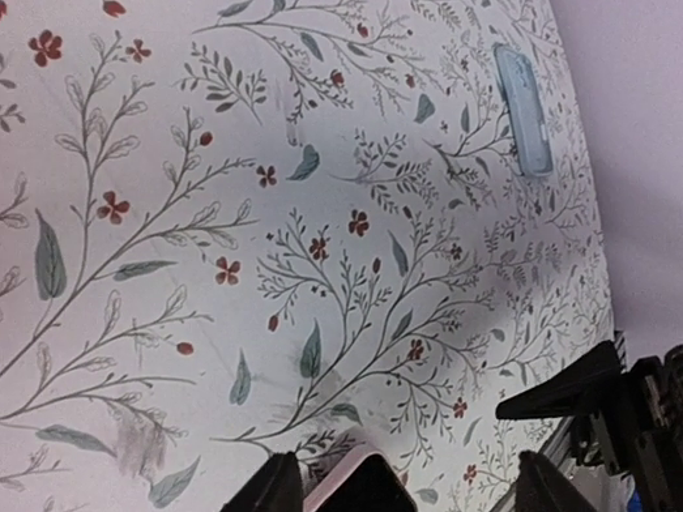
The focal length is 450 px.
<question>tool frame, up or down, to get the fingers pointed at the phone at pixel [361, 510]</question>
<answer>down</answer>
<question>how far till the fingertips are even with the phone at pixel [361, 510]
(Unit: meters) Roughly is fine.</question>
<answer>0.07</answer>
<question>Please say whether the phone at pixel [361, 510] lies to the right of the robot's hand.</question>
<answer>no</answer>
